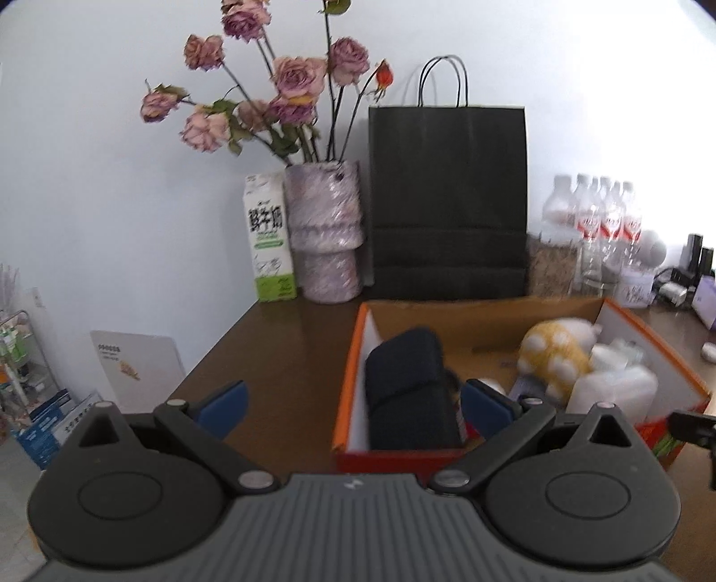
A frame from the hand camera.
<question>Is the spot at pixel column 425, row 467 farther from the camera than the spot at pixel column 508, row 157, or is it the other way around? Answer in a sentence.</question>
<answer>I think the spot at pixel column 508, row 157.</answer>
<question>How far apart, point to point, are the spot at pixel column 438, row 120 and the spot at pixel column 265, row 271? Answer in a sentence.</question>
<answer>I get 401 mm.</answer>
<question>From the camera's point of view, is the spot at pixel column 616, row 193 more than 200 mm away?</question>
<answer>Yes</answer>
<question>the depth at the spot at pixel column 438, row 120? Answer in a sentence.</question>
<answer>It's roughly 462 mm from the lens.</answer>
